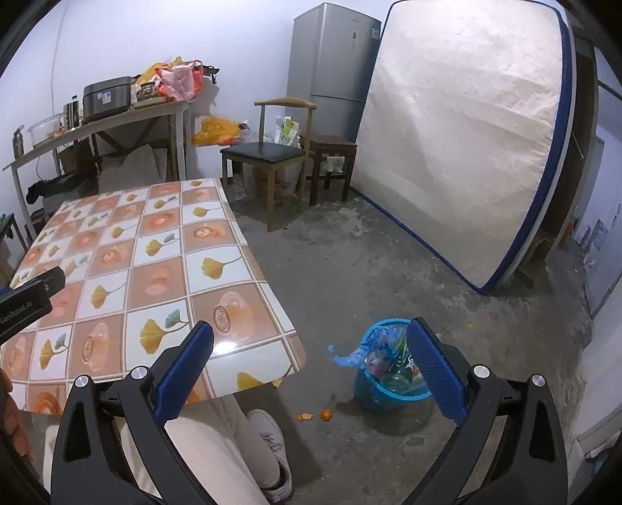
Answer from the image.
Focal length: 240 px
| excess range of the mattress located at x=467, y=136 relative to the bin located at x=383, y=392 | 50.6 cm |
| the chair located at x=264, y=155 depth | 113.3 cm |
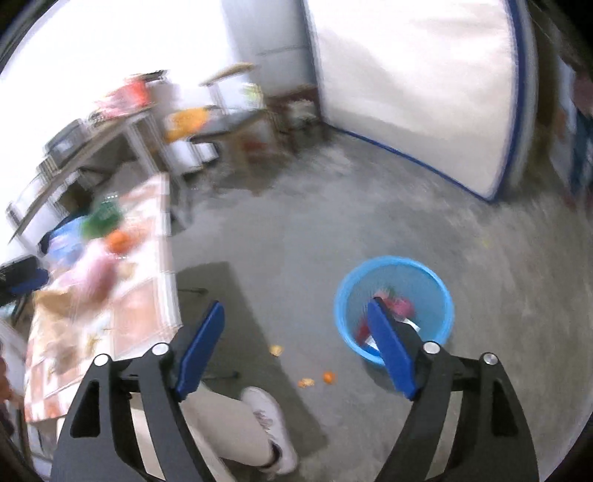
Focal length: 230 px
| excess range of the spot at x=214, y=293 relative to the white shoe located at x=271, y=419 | 39.9 cm |
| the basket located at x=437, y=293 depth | 41.9 cm |
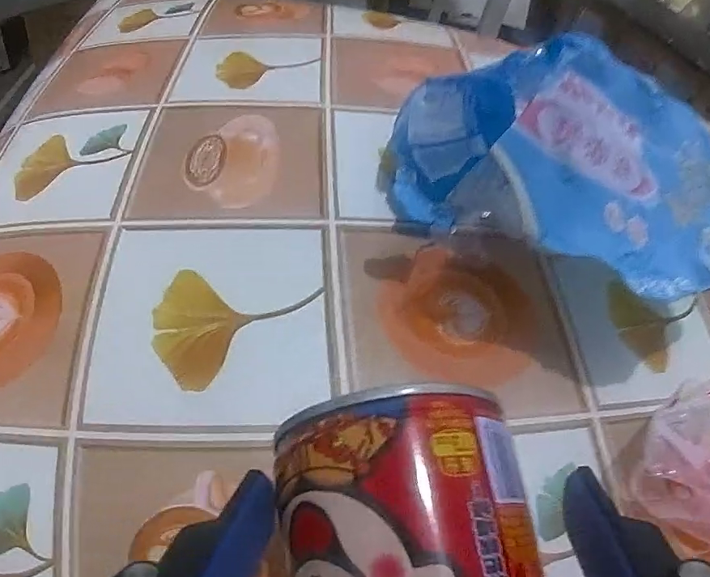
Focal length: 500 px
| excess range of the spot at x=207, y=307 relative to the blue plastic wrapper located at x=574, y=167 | 2.9 cm |
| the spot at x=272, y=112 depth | 26.7 cm |
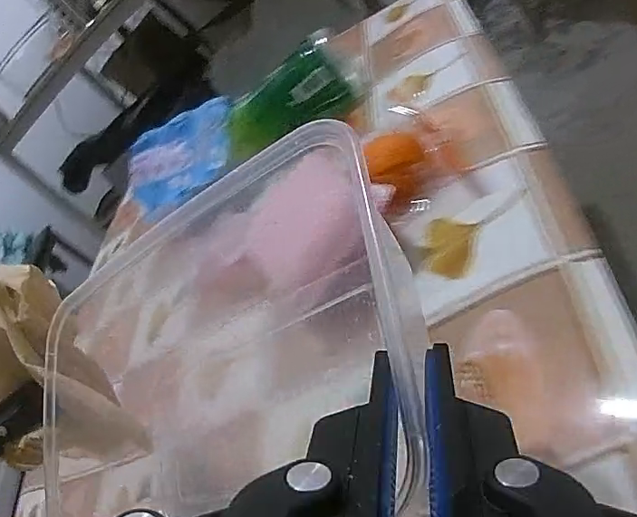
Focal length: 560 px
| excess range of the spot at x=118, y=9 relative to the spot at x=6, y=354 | 82.0 cm |
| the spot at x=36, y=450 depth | 24.4 cm |
